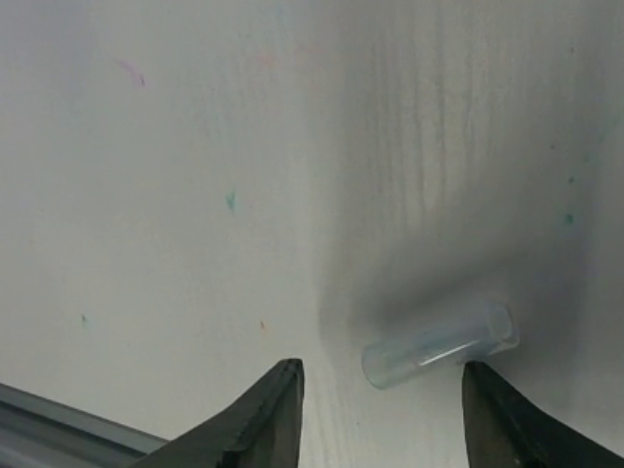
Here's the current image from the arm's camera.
the depth at pixel [52, 443] in centimetres? No need to be exact. Number only.
=> 28
Could you estimate how far pixel [226, 97] is from the camera in centimetres? No need to be exact. Number only.
=> 15
depth from camera for pixel [159, 113]
Use centimetres. No need to be exact. Number only.
=> 17
From this vantage point, how far off is pixel [192, 133] in centimetres? No need to be exact. Number only.
=> 16
Would pixel [231, 315] be more than 31 centimetres from the camera in this shot? Yes or no?
=> No
If I'm looking through this camera, how far away is pixel [329, 445] in centimetres? No need to be exact. Number only.
=> 18
How far off is pixel [122, 113] from whoever took this picture in centimetres? No need to be exact. Number only.
=> 17
